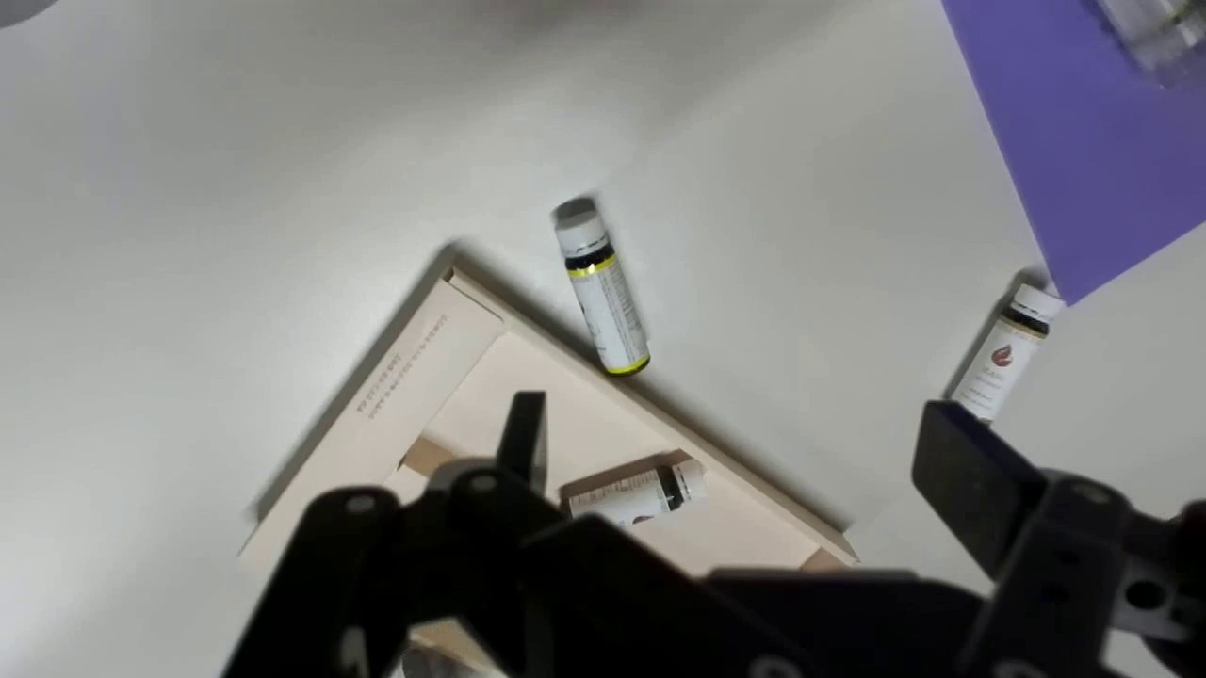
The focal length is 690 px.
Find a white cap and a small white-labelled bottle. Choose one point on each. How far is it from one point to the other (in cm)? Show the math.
White cap: at (1044, 304), depth: about 36.2 cm
Small white-labelled bottle: at (646, 495), depth: about 36.8 cm
Offset in the image plane: about 23.1 cm
Depth offset = 36.8 - 36.2 = 0.6 cm
Distance = sqrt(offset in the image plane^2 + depth offset^2) = sqrt(23.1^2 + 0.6^2) = 23.1 cm
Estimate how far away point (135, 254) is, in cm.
30.5
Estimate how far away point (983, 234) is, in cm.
36.0
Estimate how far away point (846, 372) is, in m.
0.38
